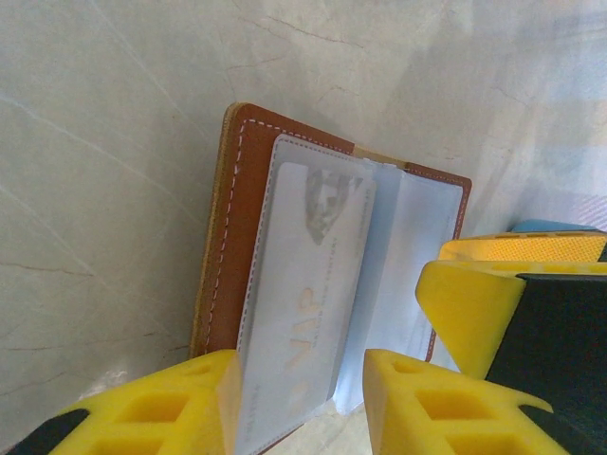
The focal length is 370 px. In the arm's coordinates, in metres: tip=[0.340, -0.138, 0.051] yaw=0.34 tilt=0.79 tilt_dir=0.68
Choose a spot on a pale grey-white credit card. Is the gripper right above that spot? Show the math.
Pale grey-white credit card: at (319, 208)
Spot straight below the gripper: (262, 346)
Offset right in the image ≈ 0.021 m
Offset up in the image ≈ 0.036 m
Image right, in the arm's axes = (cos(yaw), sin(yaw)) = (cos(0.34), sin(0.34)) = (0.943, 0.333)
Image up, in the arm's axes = (-sin(yaw), cos(yaw)) = (-0.333, 0.943)
Move = offset right × image right + offset up × image up = 0.021 × (0.943, 0.333) + 0.036 × (-0.333, 0.943) = (0.008, 0.041) m
Target = tip + move = (0.340, -0.138) + (0.008, 0.041) = (0.348, -0.097) m
Length of the move = √(0.008² + 0.041²) = 0.042 m
Lined up (within 0.02 m)? 0.042 ≥ 0.02, so no
